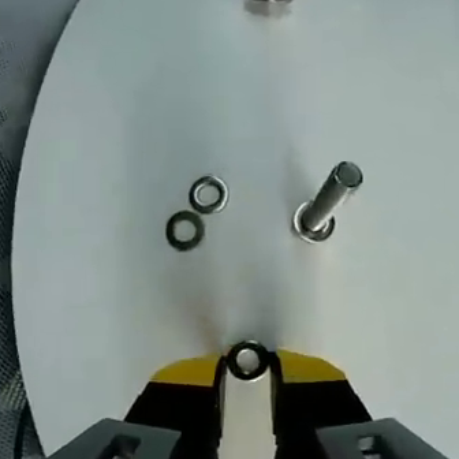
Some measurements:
**Question:** The washer at column 206, row 182 width? Tell me briefly.
**Answer:** That'd be about 1.9 centimetres.

**Question:** depth from camera for the washer at column 206, row 182
Tell me briefly.
**Answer:** Close to 14.4 centimetres.

